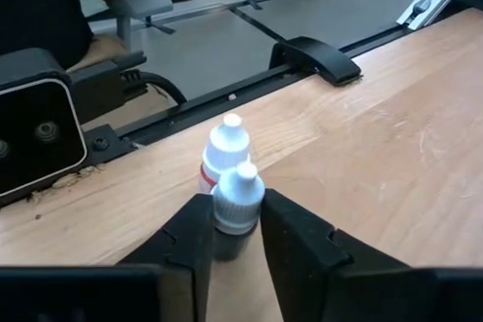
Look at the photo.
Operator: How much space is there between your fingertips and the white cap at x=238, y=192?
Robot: 13 mm.
